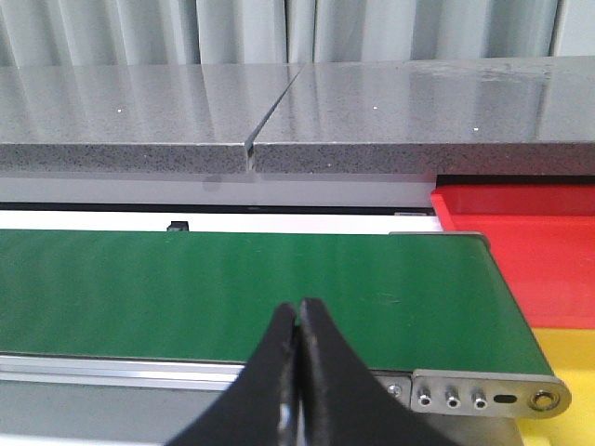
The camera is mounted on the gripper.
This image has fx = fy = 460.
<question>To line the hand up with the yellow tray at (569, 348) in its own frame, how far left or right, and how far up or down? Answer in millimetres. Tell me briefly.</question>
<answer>Move the gripper 194 mm right and 138 mm down.</answer>
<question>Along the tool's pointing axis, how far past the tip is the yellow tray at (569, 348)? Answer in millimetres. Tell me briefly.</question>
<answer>That'd be 181 mm.</answer>
